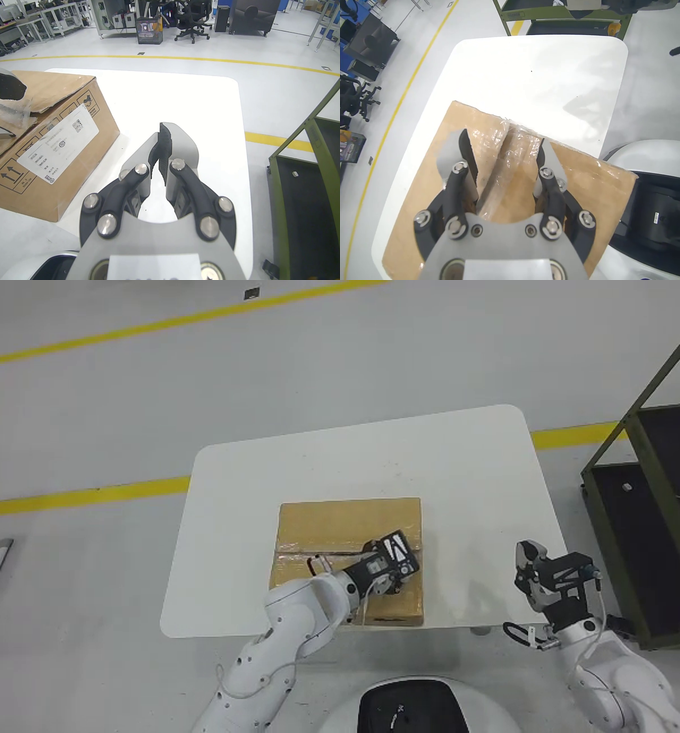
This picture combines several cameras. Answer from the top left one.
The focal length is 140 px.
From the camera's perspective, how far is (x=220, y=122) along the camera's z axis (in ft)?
1.253

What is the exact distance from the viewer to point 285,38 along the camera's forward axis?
2.728m

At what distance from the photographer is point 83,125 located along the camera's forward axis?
24.4 centimetres

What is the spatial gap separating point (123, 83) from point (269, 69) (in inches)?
87.27

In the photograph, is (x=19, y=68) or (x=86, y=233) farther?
(x=19, y=68)

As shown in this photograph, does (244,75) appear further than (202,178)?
Yes

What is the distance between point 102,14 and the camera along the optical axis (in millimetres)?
2747

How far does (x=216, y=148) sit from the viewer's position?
13.02 inches

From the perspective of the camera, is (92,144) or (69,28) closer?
(92,144)

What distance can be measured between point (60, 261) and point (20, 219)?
631 mm

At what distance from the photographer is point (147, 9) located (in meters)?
2.420

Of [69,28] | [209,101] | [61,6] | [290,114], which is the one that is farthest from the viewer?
[69,28]

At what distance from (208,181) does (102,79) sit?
58.2 cm

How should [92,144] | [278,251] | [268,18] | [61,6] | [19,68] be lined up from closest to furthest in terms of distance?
[92,144], [278,251], [19,68], [268,18], [61,6]

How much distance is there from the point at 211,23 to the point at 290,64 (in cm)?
231.6

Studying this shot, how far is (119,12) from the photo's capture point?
2769 mm

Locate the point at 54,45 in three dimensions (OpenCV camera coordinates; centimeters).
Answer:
(-293.1, -240.5, 299.0)

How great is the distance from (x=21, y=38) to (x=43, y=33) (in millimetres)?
721

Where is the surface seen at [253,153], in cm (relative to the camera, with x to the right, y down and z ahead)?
(62.7, 10.4, 106.1)

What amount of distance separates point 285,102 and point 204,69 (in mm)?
1066

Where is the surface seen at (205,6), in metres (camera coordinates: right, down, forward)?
(0.649, -2.453, 2.315)

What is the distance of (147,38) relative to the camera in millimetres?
2572

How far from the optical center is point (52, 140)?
196 mm
